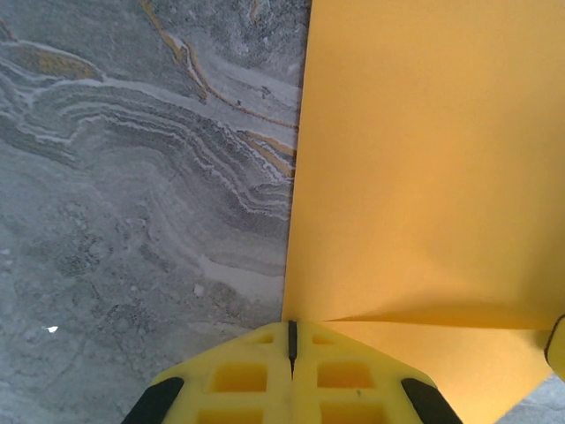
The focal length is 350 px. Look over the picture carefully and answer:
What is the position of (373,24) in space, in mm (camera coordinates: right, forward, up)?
(21, 83, 45)

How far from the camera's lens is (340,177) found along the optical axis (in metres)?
0.088

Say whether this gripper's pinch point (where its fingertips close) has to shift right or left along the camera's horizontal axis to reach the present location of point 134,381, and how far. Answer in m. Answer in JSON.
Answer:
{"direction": "left", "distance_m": 0.039}

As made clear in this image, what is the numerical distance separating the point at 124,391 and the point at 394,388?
0.065 meters

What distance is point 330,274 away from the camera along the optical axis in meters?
0.093

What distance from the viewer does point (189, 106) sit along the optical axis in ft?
0.252

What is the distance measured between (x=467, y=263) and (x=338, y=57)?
0.069m

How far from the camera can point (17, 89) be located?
68 millimetres

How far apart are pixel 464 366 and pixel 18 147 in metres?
0.133

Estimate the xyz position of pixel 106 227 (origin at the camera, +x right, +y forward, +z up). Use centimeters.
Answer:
(-4.0, 7.7, -0.3)

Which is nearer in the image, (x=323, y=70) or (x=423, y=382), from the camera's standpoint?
(x=423, y=382)

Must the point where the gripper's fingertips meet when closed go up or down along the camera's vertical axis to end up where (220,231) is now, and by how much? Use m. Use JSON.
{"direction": "up", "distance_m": 0.030}

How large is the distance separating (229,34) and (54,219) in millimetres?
55

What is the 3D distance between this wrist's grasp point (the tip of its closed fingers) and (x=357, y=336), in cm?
1.9

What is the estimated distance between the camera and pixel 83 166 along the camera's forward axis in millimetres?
73

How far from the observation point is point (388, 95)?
0.087 metres

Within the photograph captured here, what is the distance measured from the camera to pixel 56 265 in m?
0.075

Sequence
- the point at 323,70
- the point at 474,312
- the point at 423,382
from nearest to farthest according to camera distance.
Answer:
1. the point at 423,382
2. the point at 323,70
3. the point at 474,312

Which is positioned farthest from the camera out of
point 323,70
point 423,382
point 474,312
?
point 474,312

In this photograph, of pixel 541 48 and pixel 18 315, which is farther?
pixel 541 48

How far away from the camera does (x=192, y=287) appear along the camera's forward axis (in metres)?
0.085

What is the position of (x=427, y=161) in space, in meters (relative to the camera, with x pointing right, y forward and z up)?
(0.038, 0.093, 0.014)

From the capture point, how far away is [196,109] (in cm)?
7.7

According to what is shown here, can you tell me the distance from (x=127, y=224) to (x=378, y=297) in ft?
0.223

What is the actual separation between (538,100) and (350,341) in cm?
8.6

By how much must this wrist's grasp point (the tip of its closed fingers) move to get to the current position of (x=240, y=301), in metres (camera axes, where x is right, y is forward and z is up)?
(-0.013, -0.004, 0.012)
